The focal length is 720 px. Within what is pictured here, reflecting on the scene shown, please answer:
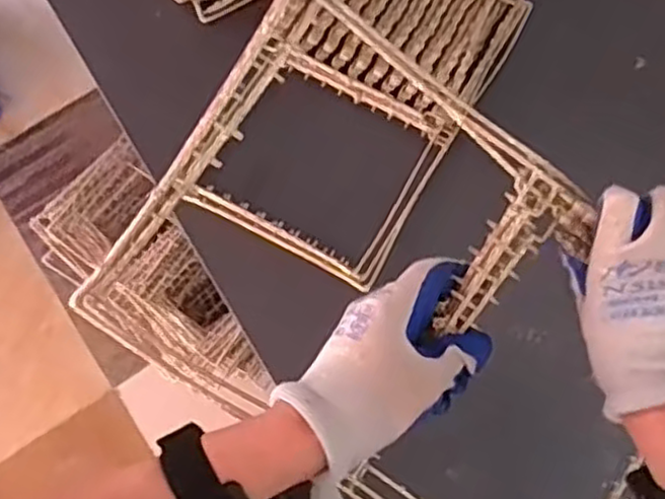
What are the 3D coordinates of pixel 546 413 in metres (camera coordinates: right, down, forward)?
(0.203, 0.155, 0.661)

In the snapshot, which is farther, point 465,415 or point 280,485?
point 465,415

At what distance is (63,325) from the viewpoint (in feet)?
4.834

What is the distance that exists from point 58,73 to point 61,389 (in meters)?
0.642

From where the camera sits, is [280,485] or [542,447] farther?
[542,447]

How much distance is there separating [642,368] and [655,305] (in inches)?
1.41

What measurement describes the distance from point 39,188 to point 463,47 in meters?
1.127

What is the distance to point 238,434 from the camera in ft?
1.186

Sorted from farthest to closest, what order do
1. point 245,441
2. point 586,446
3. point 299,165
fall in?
point 299,165
point 586,446
point 245,441

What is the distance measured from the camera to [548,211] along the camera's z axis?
0.425 m

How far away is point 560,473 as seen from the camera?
647 mm

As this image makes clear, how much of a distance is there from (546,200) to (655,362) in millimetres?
112

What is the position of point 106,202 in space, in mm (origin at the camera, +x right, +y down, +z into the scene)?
(-385, -79, 1285)

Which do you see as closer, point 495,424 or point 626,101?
point 495,424

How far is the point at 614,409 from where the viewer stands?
1.299ft

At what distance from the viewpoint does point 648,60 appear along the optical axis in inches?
29.69

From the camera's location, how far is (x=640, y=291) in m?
0.374

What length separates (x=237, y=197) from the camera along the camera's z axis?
0.734 meters

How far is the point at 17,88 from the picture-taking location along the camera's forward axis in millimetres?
1570

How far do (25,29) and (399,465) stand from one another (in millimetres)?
1303

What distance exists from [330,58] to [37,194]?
3.384 ft

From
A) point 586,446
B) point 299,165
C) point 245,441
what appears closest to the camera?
point 245,441

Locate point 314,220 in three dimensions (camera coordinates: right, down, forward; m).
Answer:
(-0.016, -0.027, 0.707)
